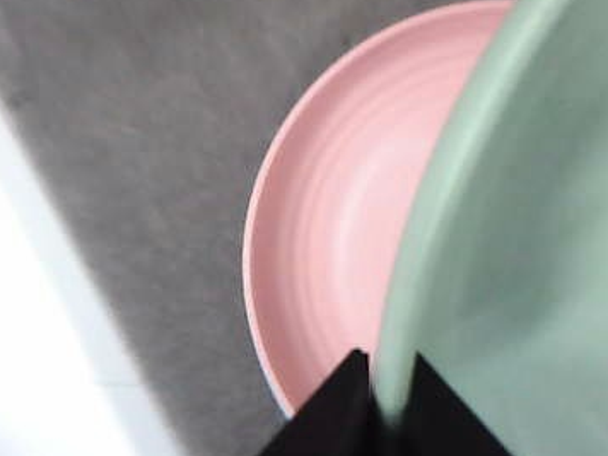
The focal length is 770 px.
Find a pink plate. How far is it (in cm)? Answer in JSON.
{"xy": [350, 151], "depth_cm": 32.0}
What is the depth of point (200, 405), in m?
0.32
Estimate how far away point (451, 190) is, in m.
0.10
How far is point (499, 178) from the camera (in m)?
0.12
